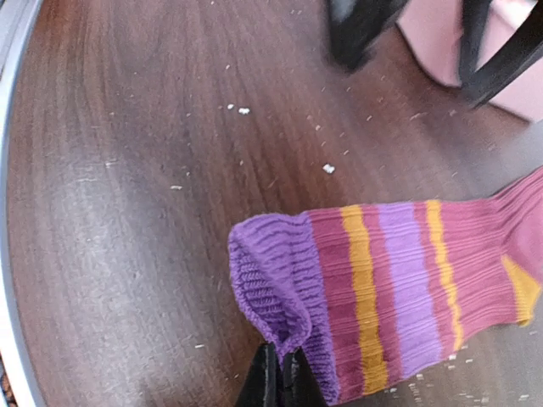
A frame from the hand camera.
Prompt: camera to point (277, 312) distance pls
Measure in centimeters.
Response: Roughly 9.6 centimeters

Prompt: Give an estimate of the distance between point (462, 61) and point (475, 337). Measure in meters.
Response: Roughly 0.147 meters

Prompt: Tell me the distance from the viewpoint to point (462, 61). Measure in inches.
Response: Roughly 4.0 inches

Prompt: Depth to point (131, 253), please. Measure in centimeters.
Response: Roughly 10.2 centimeters

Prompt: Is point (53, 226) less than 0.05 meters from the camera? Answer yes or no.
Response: No

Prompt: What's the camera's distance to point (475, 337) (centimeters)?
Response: Roughly 12.5 centimeters

